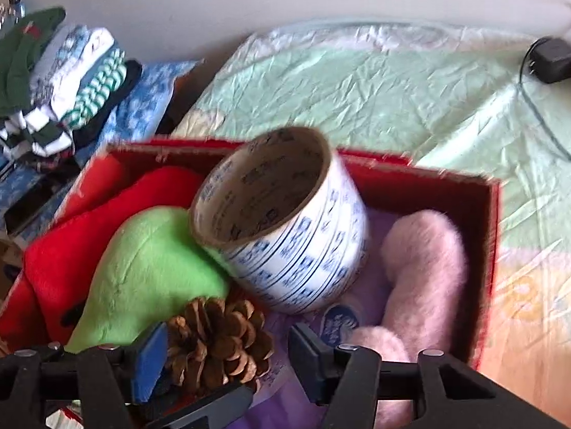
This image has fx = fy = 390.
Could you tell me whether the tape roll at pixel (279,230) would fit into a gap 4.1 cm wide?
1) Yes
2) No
2)
